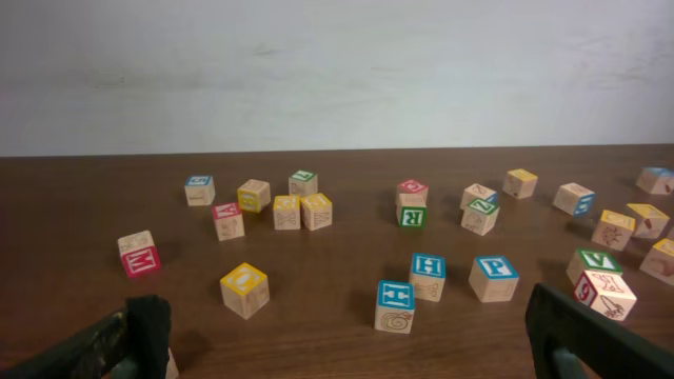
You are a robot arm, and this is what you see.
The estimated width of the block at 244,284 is 4.4 cm.
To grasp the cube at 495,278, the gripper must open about 4.5 cm.
